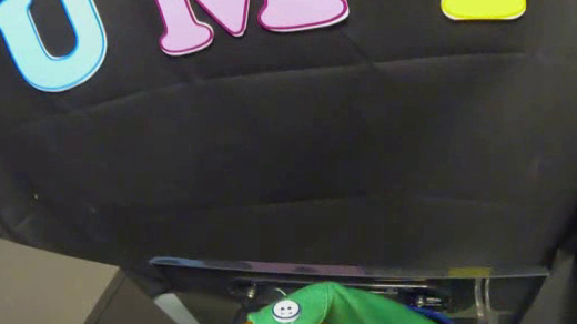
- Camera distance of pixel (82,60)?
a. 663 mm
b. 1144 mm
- a
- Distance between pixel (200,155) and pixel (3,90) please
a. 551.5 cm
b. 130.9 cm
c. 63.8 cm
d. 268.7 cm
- c
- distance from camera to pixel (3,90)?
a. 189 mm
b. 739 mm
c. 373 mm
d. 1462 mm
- b
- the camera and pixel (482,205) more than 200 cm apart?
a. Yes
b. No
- b
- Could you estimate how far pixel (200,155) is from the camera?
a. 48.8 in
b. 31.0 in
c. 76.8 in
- b
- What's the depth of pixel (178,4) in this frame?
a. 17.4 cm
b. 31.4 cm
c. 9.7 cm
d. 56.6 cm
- d
